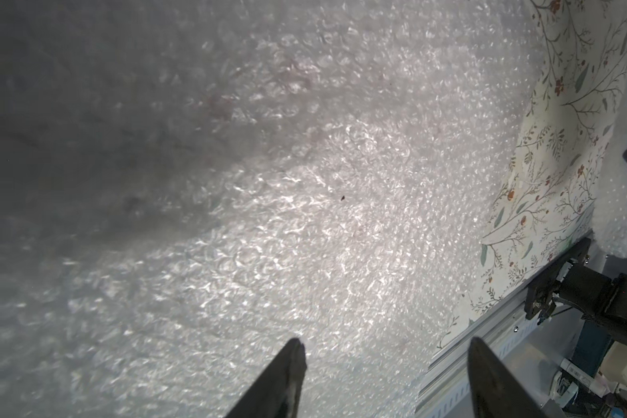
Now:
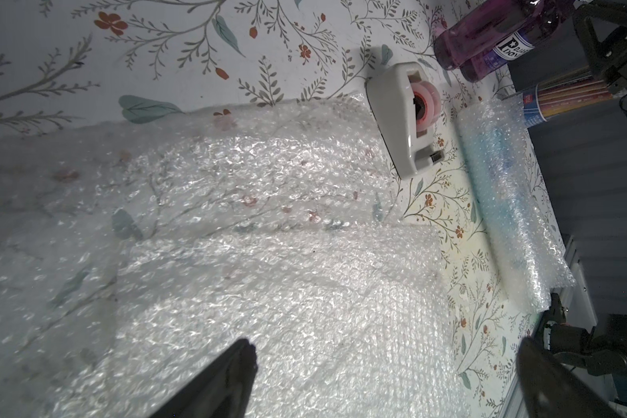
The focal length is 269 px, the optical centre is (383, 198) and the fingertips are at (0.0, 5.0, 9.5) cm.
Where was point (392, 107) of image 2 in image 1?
out of view
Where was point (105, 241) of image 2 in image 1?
out of view
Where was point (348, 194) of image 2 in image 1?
out of view
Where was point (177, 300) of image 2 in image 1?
out of view
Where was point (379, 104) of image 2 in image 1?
out of view
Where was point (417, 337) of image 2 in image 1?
[470, 160]
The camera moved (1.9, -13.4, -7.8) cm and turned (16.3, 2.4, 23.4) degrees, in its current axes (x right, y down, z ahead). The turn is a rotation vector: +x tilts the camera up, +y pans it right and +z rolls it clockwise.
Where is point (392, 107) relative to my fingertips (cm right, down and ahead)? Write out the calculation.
Same point in image 1: out of view, so can't triangulate
Depth by eye ≈ 29.6 cm
Right of the camera ≈ 1.0 cm
Down from the camera ≈ -9.4 cm
From the fingertips = (right, down, depth) - fingertips = (1.0, -9.4, 29.6) - (0.0, 5.0, 9.5) = (1.0, -14.4, 20.1) cm
Between the fingers? no
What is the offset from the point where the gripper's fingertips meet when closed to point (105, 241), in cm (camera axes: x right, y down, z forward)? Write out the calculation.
Same point in image 1: out of view, so can't triangulate
Depth by eye ≈ 15.8 cm
Right of the camera = (x - centre x) × depth / focal length = (105 - 383) × 15.8 / 269 = -16.3 cm
Down from the camera = (y - centre y) × depth / focal length = (241 - 198) × 15.8 / 269 = 2.5 cm
From the fingertips = (right, down, depth) - fingertips = (-16.3, 2.5, 15.8) - (0.0, 5.0, 9.5) = (-16.3, -2.5, 6.3) cm
Between the fingers? no
